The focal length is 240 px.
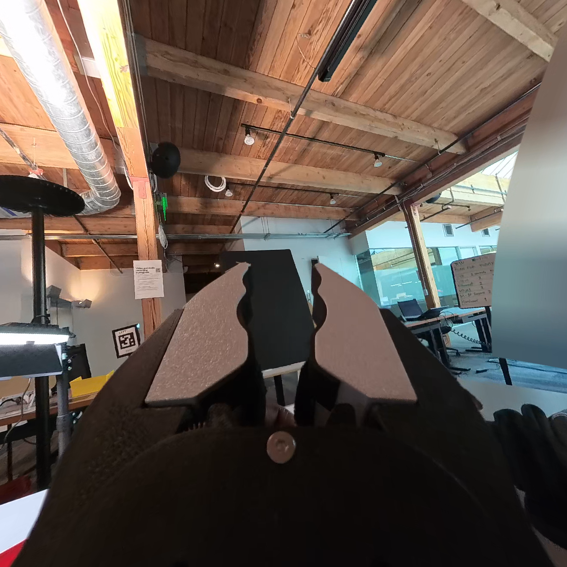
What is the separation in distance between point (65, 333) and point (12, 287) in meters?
4.726

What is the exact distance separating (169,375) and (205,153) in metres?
3.858

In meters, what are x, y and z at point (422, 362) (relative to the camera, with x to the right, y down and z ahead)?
(0.042, 0.024, 0.072)

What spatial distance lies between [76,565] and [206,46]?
9.892ft

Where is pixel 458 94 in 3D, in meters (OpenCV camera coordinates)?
(2.198, -2.384, 2.993)

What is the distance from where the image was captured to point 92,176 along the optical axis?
228.1 cm

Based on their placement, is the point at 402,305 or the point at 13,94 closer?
the point at 13,94

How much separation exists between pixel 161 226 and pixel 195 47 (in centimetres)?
270.7

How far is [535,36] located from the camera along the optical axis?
2.164 metres

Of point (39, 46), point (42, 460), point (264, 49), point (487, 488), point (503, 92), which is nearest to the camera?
point (487, 488)

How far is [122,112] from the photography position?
4.992 ft

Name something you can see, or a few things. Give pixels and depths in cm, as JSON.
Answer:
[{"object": "wooden post", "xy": [147, 245], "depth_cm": 274.6}, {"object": "black panel", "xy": [276, 306], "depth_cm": 82.4}, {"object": "black lamp stand", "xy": [38, 276], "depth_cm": 127.1}]

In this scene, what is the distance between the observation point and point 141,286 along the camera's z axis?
2.639m

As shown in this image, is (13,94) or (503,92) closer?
(13,94)

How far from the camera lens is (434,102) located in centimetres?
307.9

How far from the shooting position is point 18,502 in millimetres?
533

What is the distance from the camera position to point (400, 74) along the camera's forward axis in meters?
2.622

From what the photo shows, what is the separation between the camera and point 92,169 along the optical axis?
7.181ft
